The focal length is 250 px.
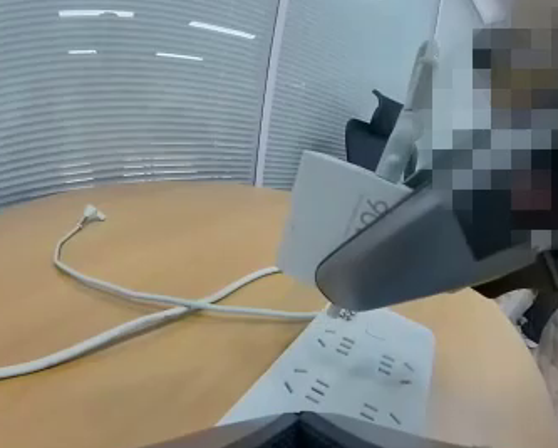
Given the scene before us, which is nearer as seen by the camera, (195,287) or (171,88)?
(195,287)

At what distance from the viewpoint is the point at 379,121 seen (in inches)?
38.63

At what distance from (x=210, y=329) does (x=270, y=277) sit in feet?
0.34

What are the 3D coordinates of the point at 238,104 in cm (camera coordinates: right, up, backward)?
(-13.7, 40.8, -86.3)

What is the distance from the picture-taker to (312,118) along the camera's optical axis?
1041mm

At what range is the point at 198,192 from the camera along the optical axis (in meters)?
0.65

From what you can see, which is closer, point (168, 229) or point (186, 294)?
point (186, 294)

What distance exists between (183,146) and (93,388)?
0.80 metres

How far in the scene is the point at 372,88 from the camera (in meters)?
1.17

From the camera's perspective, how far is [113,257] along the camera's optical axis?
0.28 metres

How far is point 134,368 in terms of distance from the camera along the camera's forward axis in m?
0.13

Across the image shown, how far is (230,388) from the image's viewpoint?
0.13 meters

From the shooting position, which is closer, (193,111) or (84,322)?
(84,322)

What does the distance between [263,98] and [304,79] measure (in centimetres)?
18.9

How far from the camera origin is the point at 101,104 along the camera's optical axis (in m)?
0.63

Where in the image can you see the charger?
(341, 220)

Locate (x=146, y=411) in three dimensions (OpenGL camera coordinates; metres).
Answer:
(-0.077, -0.099, -0.106)

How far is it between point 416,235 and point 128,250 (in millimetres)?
326
